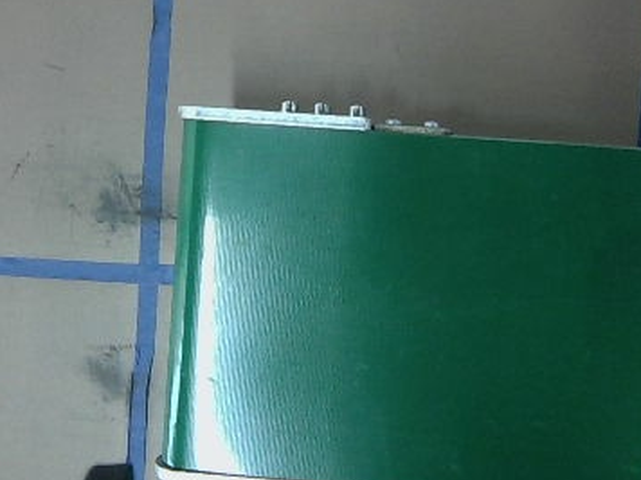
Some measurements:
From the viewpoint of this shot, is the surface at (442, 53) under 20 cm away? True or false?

false

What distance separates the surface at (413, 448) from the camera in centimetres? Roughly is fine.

36

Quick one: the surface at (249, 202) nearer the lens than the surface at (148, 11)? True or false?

true

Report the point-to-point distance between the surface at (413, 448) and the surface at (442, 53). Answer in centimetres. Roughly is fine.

19

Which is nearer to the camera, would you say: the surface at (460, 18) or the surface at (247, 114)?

surface at (247, 114)

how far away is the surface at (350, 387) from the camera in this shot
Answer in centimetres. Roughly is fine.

36

